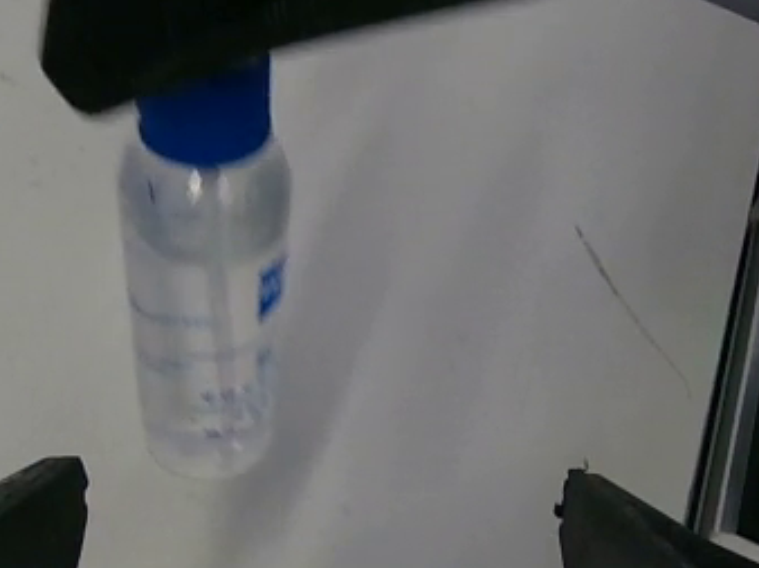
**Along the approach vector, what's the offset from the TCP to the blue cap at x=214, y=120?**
4.1 cm

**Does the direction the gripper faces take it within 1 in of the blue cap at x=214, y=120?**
nope

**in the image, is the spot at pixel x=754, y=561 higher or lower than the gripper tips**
lower

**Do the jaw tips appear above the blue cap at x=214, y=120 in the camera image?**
nope

